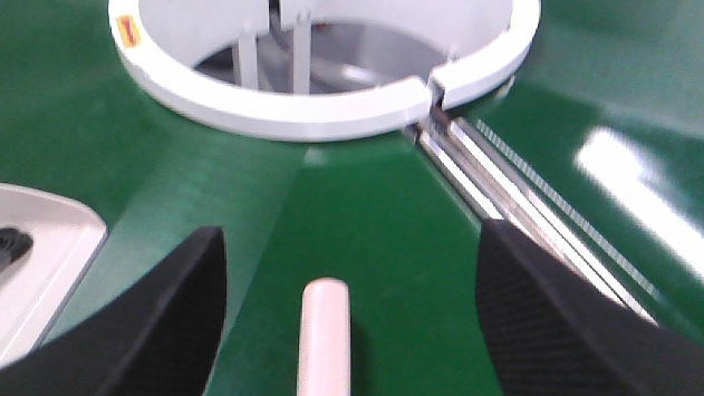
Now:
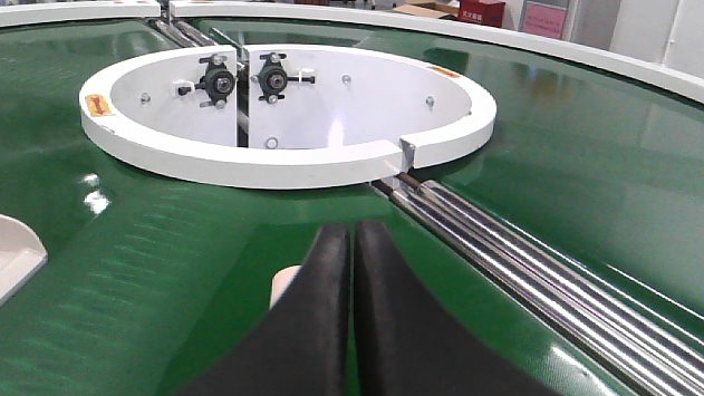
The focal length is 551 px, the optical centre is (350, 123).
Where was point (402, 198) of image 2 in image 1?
[428, 145]
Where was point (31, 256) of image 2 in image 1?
[93, 232]
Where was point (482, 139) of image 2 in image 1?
[519, 63]
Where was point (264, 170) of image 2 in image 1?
[295, 124]
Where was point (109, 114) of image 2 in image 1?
[141, 42]
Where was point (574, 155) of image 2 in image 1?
[614, 74]
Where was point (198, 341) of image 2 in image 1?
[243, 326]
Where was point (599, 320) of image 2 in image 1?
hidden
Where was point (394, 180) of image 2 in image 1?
[423, 119]
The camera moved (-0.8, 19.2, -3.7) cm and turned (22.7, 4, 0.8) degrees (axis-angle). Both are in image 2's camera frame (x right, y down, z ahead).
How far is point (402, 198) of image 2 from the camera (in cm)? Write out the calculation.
In image 1: (428, 145)
Lens distortion: small
Corrected for the turn = (428, 145) rotated by (-22.7, -4, -0.8) degrees = (396, 378)
Parallax in y = 378 − 198 = 180 px
Pixels from centre = 378 − 123 = 255 px
Depth = (focal length × move down − pixels from centre × move ahead) / parallax = (551 × 19.2 − 255 × (-3.7)) / 180 = (10579.2 − (-943.5)) / 180 = 11522.7 / 180 = 64.0 cm
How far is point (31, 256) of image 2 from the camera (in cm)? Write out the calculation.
In image 1: (93, 232)
Lens distortion: small
Corrected for the turn = (93, 232) rotated by (-22.7, -4, -0.8) degrees = (-7, 509)
Parallax in y = 509 − 256 = 253 px
Pixels from centre = 509 − 123 = 386 px
Depth = (focal length × move down − pixels from centre × move ahead) / parallax = (551 × 19.2 − 386 × (-3.7)) / 253 = (10579.2 − (-1428.2)) / 253 = 12007.4 / 253 = 47.5 cm
